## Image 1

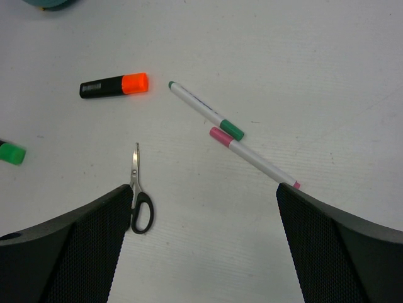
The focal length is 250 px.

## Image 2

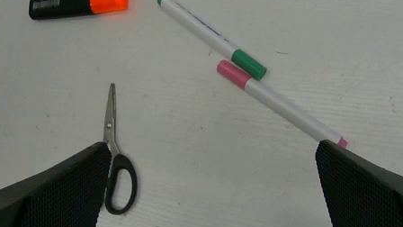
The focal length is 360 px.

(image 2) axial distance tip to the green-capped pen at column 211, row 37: 16.2 cm.
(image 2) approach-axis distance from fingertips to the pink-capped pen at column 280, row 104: 10.1 cm.
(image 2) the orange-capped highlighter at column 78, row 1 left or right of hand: Left.
